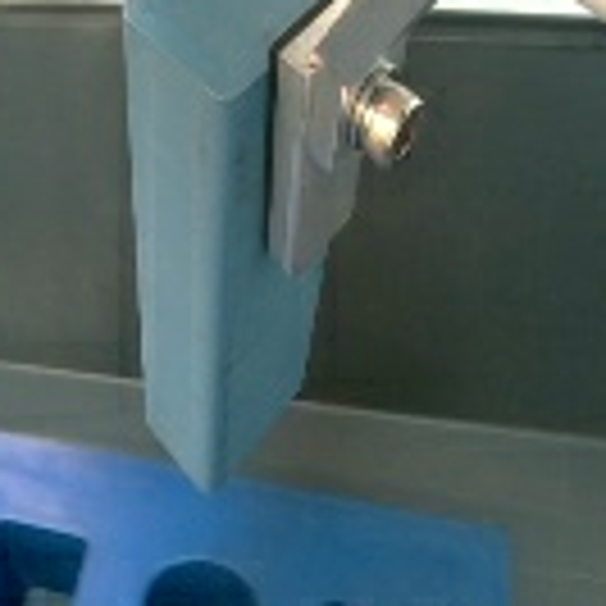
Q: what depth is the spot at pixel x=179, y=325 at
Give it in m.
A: roughly 0.153 m
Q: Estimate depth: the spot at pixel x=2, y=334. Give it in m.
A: roughly 0.377 m
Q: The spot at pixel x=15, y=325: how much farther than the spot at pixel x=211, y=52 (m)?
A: roughly 0.258 m
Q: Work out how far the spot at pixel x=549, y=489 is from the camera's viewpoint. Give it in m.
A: roughly 0.349 m
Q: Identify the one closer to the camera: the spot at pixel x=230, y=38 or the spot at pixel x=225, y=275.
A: the spot at pixel x=230, y=38
